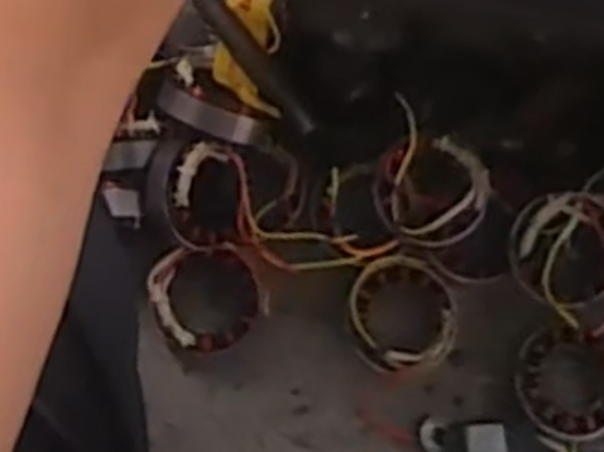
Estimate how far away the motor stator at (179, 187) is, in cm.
86.9
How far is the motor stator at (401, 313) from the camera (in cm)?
89.3
